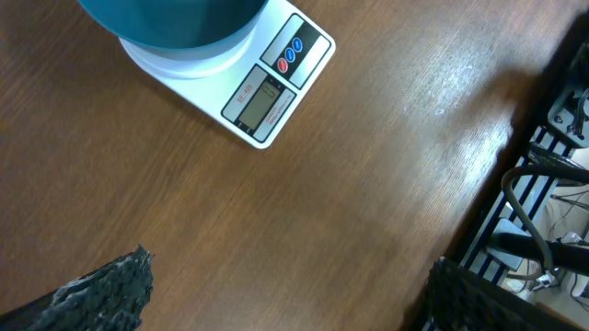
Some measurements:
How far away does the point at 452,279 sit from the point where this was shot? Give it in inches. 3.4 inches
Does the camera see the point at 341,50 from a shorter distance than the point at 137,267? No
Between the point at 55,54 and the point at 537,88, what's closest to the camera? The point at 55,54
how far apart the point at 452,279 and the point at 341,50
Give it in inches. 12.7 inches
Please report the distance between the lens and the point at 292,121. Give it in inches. 13.6 inches
